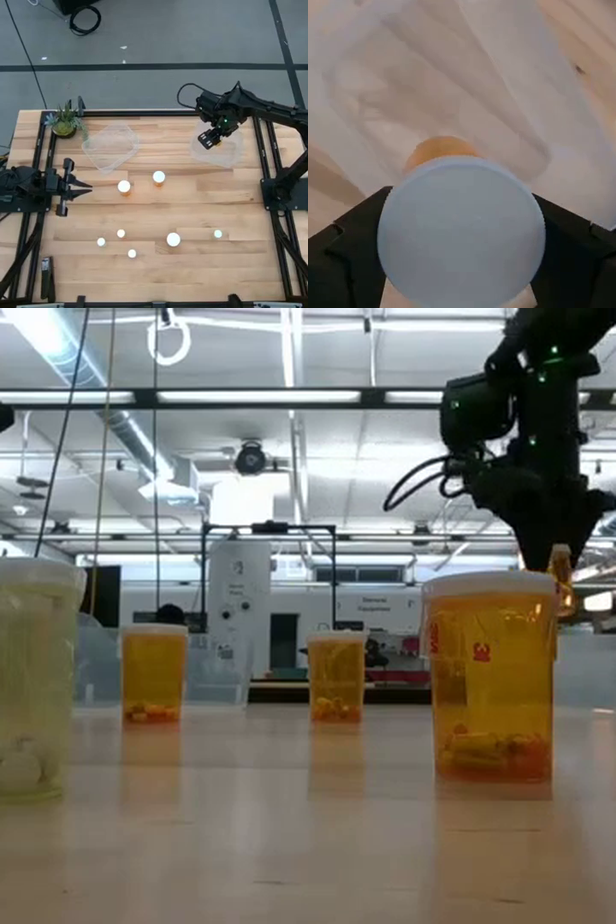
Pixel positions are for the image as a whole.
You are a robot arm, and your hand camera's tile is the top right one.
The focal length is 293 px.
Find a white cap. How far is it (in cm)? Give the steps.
Pixel: (459, 220)
Opposite edges: (389, 192), (531, 279)
Apparent size = √((531 − 389)² + (279 − 192)²) = 167 px
Physical size ≈ 4.5 cm
Distance from the camera = focal length × physical size / apparent size = 293 × 4.5 / 167 = 7.9 cm
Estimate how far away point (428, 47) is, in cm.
21.9
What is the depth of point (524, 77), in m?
0.230
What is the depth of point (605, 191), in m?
0.262
